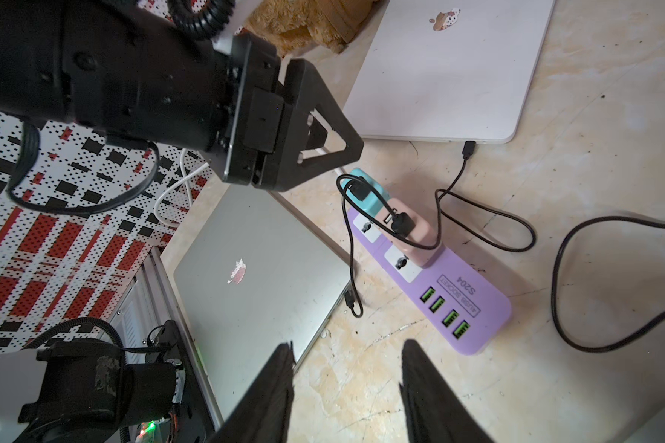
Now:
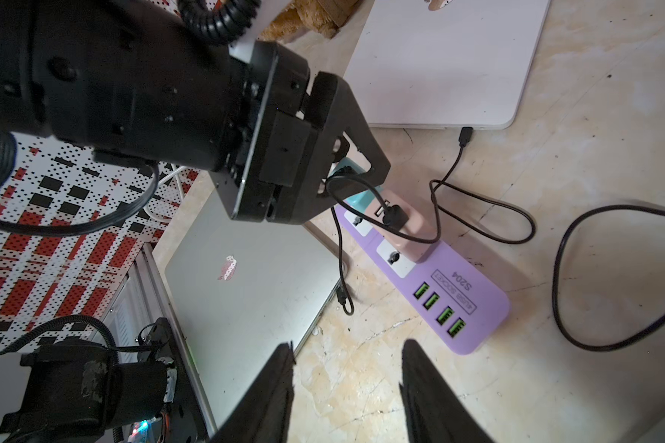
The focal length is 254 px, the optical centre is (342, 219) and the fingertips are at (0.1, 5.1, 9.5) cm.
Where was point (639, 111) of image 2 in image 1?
[631, 130]
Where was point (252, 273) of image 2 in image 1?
[261, 276]
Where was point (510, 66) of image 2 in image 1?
[510, 84]
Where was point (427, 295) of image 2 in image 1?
[433, 299]
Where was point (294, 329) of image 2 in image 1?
[303, 331]
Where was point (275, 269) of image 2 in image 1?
[284, 274]
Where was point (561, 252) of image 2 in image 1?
[559, 259]
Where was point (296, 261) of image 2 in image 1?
[305, 266]
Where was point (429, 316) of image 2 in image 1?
[435, 319]
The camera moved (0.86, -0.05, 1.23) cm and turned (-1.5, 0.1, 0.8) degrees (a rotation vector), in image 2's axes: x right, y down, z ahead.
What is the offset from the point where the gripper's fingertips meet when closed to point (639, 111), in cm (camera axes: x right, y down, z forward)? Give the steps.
Match in image 1: (631, 130)
Lens distortion: small
Without the rotation = (631, 130) rotated by (1.5, -0.1, -0.8) degrees = (631, 119)
Parallax in x = 631 − 639 = -8 px, too small to triangulate
Estimated depth ≈ 17.5 cm
Right of the camera ≈ 20.6 cm
Down from the camera ≈ -7.0 cm
From the fingertips = (right, down, depth) − fingertips = (20.6, -7.0, 17.5) − (0.1, 5.1, 9.5) = (20.5, -12.1, 8.0) cm
Would closing now pinch that exact spot? no
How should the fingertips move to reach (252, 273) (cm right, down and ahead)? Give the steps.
Match in image 1: (261, 276)
Lens distortion: small
Without the rotation = (261, 276) rotated by (1.5, -0.1, -0.8) degrees = (262, 270)
Parallax in x = 262 − 252 = 10 px
Pixels from centre = 262 − 342 = -80 px
Depth = (focal length × move right − pixels from centre × move ahead) ÷ parallax = (254 × 0.86 − (-80) × 1.23) ÷ 10 = (218.44 − (-98.4)) ÷ 10 = 316.84 ÷ 10 = 31.7 cm
Right of the camera ≈ -11.3 cm
Down from the camera ≈ 6.3 cm
From the fingertips = (right, down, depth) − fingertips = (-11.3, 6.3, 31.7) − (0.1, 5.1, 9.5) = (-11.4, 1.2, 22.2) cm
Would closing now pinch that exact spot? no
